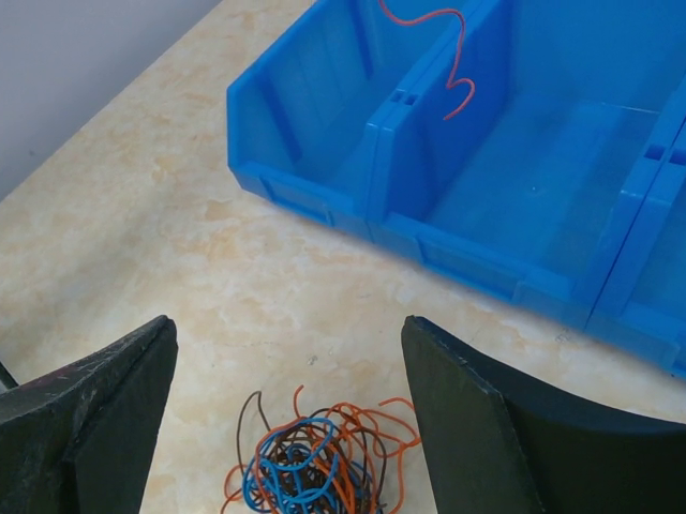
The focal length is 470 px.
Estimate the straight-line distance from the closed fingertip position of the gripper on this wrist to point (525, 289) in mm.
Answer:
190

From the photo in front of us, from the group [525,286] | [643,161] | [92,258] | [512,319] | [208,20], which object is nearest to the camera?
[643,161]

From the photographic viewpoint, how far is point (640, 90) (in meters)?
0.389

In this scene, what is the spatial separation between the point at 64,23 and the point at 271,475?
2.193 feet

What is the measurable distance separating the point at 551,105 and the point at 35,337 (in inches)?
20.90

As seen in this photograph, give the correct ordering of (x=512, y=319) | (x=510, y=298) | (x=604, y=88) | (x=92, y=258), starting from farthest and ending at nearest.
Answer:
1. (x=92, y=258)
2. (x=604, y=88)
3. (x=512, y=319)
4. (x=510, y=298)

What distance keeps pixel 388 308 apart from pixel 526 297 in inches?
3.98

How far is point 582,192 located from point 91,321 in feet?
1.443

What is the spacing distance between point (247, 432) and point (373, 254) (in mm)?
170

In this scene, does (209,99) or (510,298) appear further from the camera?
(209,99)

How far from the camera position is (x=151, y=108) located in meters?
0.606

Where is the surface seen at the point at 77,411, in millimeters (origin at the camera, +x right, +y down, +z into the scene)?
(-47, 28, 78)

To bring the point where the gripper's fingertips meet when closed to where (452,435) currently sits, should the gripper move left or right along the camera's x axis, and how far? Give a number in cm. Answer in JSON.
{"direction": "right", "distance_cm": 4.1}

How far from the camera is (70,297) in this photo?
44.5cm

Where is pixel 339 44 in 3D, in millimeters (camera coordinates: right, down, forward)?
(-4, -208, 454)

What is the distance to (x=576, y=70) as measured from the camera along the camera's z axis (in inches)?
15.91

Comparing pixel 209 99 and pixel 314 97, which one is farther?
pixel 209 99

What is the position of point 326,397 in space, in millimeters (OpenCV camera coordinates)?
(-12, 100, 329)

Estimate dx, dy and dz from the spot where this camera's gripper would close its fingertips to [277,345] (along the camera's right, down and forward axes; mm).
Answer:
(-36, 48, 213)

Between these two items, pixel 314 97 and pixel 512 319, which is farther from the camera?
pixel 314 97

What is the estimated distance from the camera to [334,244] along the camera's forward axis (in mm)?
404

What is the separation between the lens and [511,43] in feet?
1.313

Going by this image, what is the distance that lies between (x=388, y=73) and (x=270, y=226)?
222 millimetres

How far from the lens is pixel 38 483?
0.216 ft

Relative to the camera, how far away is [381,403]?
1.041 ft

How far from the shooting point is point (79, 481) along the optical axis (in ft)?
0.258

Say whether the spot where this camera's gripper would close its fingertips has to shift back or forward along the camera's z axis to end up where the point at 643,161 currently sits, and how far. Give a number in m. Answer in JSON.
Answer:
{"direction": "forward", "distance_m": 0.097}
